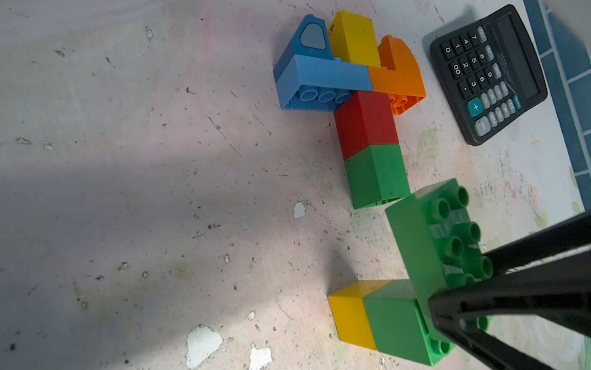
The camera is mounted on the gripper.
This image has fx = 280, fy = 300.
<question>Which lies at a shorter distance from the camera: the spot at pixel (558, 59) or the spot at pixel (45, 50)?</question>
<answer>the spot at pixel (45, 50)</answer>
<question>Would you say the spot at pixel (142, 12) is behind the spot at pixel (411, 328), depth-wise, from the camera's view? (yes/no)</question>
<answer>yes</answer>
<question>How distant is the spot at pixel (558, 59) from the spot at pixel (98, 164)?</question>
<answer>70.8 cm</answer>
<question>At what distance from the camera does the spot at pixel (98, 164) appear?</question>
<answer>15.6 cm</answer>
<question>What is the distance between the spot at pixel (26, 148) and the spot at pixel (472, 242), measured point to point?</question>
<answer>21.0 cm</answer>
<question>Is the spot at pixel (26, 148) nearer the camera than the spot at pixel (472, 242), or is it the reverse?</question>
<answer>the spot at pixel (472, 242)</answer>
